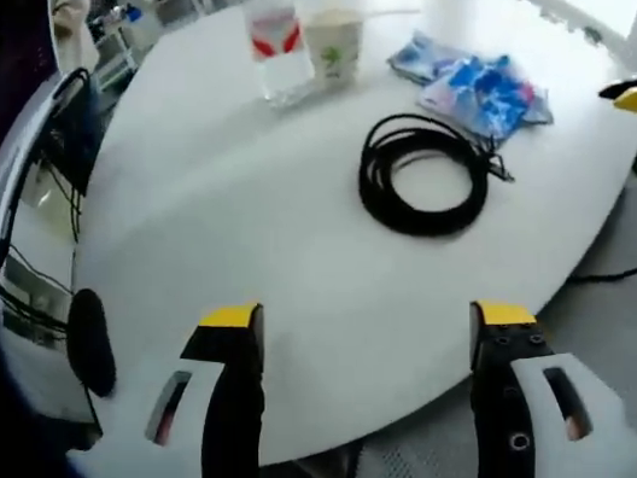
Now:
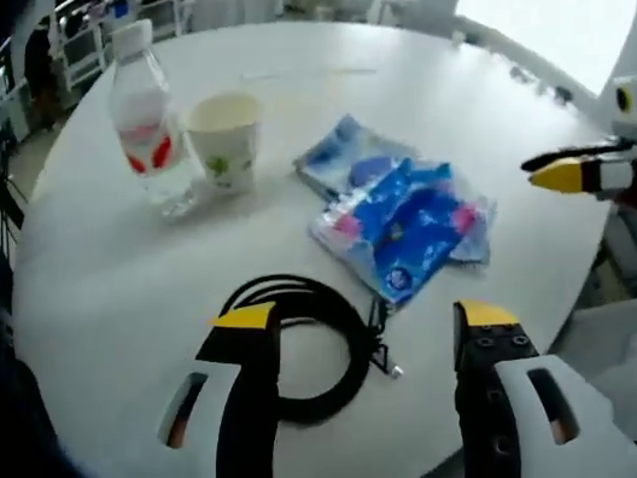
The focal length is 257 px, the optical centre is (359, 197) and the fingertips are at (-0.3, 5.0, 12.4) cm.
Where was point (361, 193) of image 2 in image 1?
[448, 75]
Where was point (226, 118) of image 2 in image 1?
[339, 18]
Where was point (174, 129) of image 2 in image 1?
[300, 22]
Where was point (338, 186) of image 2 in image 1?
[428, 75]
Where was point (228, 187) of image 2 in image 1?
[337, 77]
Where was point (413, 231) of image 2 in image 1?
[494, 98]
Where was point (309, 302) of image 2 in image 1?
[433, 137]
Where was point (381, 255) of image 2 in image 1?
[476, 111]
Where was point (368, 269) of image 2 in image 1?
[468, 120]
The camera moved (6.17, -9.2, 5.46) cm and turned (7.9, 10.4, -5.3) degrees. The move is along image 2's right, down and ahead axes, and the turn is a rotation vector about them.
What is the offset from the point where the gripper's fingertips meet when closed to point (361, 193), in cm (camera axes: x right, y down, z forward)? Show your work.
In image 1: (448, 75)
Lens distortion: too large to triangulate
Depth by eye ≈ 24.7 cm
Right of the camera = (x - centre x) · depth / focal length = (361 - 359) · 24.7 / 257 = 0.2 cm
Down from the camera = (y - centre y) · depth / focal length = (193 - 197) · 24.7 / 257 = -0.4 cm
Offset = (right, down, depth) - fingertips = (0.2, -0.4, 24.7) - (-0.3, 5.0, 12.4) = (0.5, -5.4, 12.3) cm
Is that point where the fingertips would close? no
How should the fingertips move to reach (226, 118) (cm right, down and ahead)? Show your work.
In image 1: (339, 18)
Lens distortion: too large to triangulate
Depth by eye ≈ 20.0 cm
Right of the camera ≈ -11.9 cm
Down from the camera ≈ -7.0 cm
Offset = (right, down, depth) - fingertips = (-11.9, -7.0, 20.0) - (-0.3, 5.0, 12.4) = (-11.6, -12.0, 7.6) cm
Is that point where the fingertips would close? no
